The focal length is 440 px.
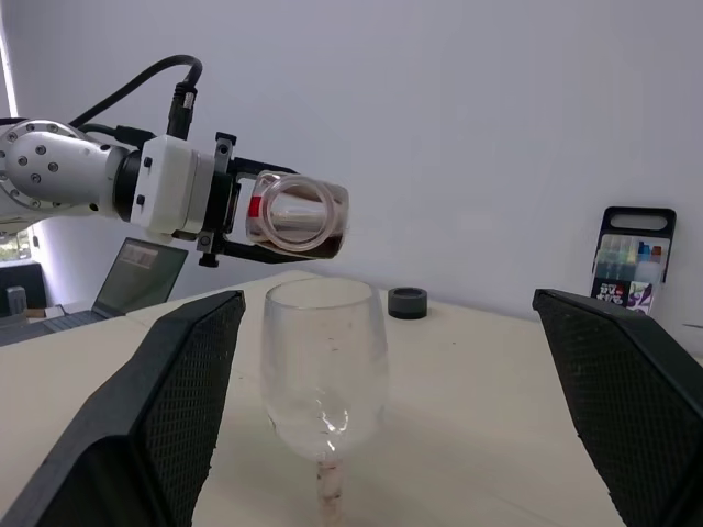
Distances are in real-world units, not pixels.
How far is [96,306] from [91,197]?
2.761 ft

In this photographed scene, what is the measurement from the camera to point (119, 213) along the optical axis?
0.259 metres

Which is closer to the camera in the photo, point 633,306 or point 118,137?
point 118,137

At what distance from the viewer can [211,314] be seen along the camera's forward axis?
8.2 centimetres

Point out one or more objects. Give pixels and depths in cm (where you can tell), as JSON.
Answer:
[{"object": "little amber drink", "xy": [313, 248], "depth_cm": 22.7}, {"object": "small dark ring", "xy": [406, 302]}, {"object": "wine glass", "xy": [324, 363]}, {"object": "laptop", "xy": [133, 280], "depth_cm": 94.1}]

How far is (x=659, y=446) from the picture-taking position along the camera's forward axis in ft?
0.208

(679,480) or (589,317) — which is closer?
(679,480)

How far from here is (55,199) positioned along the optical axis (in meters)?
0.250

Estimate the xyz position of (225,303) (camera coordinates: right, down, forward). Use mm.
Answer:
(-25, 8, 90)

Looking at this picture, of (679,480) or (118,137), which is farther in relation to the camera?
(118,137)

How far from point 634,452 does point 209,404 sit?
72 mm

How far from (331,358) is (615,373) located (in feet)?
0.492

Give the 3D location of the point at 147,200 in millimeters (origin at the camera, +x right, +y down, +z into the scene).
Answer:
(-98, -31, 213)

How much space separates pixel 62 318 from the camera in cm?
92.1

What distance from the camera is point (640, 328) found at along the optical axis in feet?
0.236

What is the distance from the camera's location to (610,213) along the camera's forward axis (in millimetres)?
559

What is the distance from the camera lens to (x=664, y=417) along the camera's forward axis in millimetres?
62
